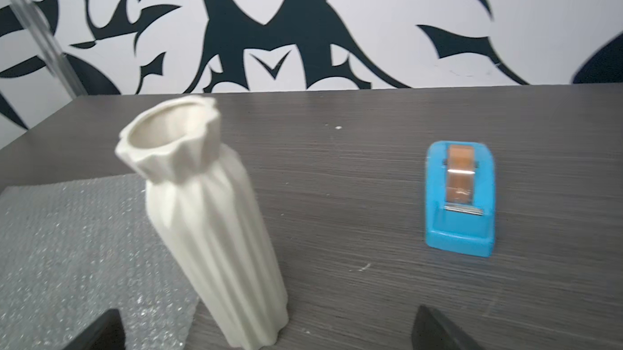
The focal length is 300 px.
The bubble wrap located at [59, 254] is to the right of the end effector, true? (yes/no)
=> no
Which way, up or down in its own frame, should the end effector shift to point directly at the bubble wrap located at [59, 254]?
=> down
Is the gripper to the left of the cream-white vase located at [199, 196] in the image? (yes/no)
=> no
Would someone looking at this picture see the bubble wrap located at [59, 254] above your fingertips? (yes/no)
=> yes
